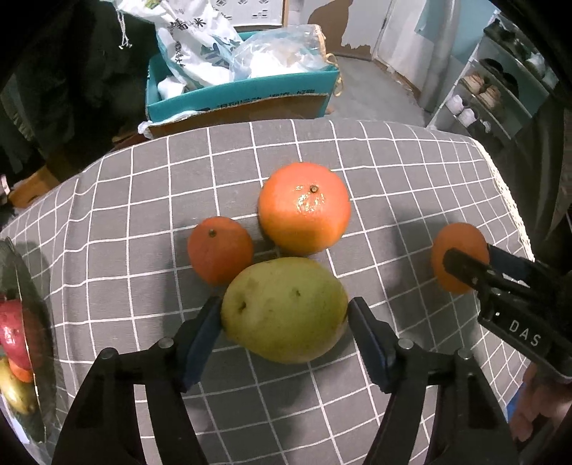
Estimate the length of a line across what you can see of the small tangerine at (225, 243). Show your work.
Physical span ≈ 4.1 cm
Edges: (194, 270), (243, 228)
Span in pixels = √((243 - 194)² + (270 - 228)²) = 65 px
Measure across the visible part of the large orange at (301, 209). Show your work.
Physical span ≈ 6.3 cm
Edges: (257, 209), (350, 209)
Span in pixels = 350 - 257 = 93 px
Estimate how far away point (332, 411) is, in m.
0.128
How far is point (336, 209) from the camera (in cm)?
13.7
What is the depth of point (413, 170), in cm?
21.5
